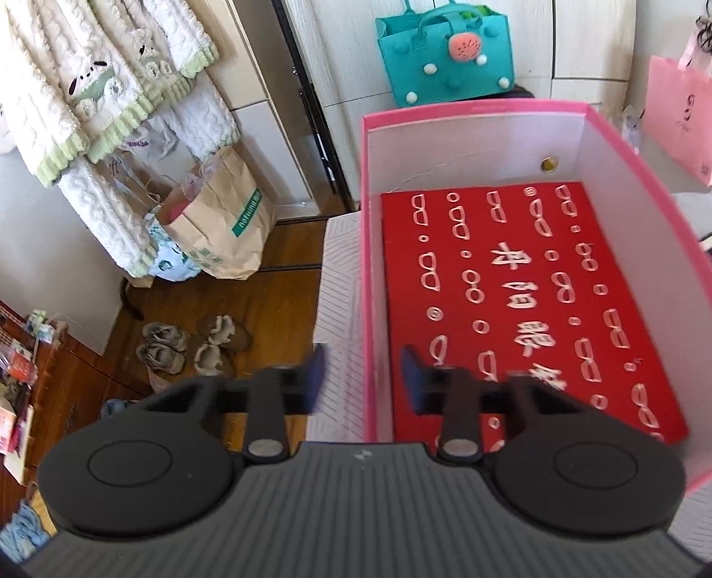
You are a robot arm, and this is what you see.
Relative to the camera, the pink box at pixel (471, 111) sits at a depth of 0.24 meters.
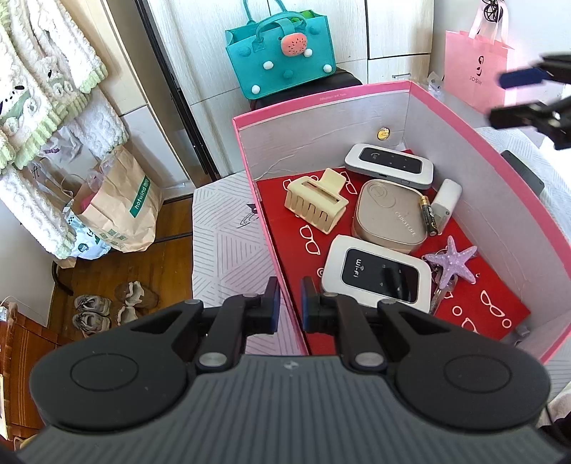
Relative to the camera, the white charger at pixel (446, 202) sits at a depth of 0.22 meters.
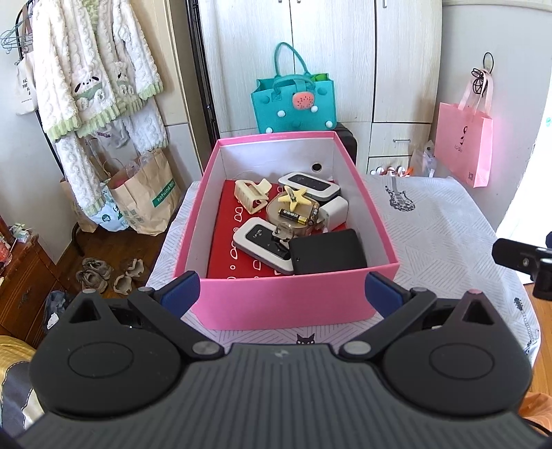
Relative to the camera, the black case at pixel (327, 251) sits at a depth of 0.31 meters.
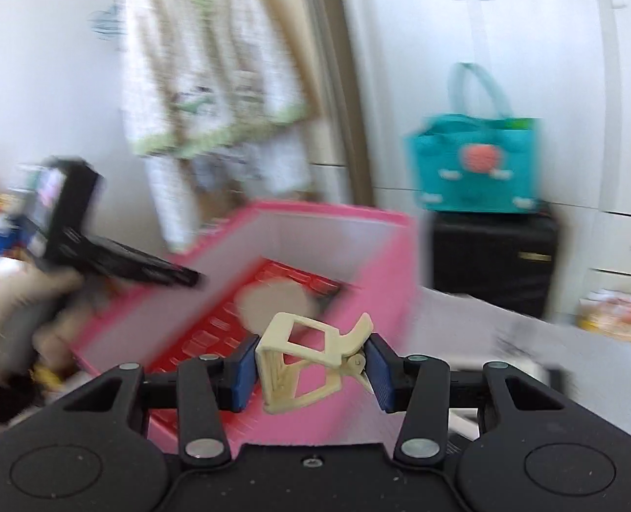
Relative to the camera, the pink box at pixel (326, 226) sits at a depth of 0.41 meters.
